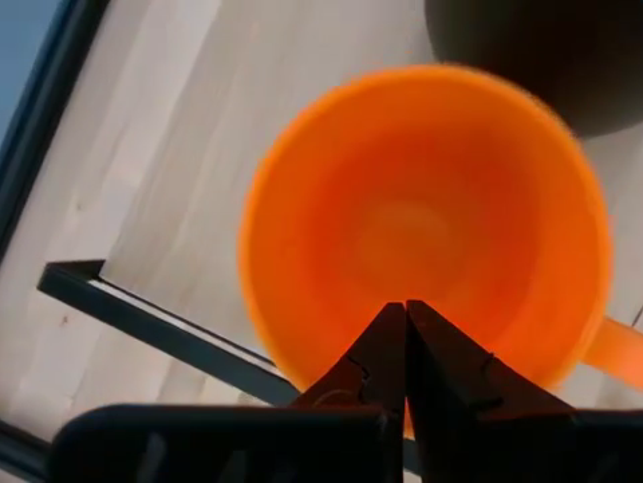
Query: Say the depth of point 99,218.
Result: Maybe 35.8 centimetres.
Query: Along the viewing direction, how far away is point 240,171?
Result: Depth: 19.4 centimetres.
Query: camera to point 39,154 distance pls
Result: Around 36.1 centimetres.
Query: Of point 233,366 and point 105,69, which has the smaller depth?
Result: That would be point 233,366.
Query: Estimate the distance between the camera and point 386,78.
Result: Around 10.2 centimetres.
Query: is point 149,97 closer than 81 centimetres to the camera
Result: yes
Query: If you measured straight from point 99,218 to point 233,366 with a ruler, what would you get?
Result: roughly 23.9 centimetres
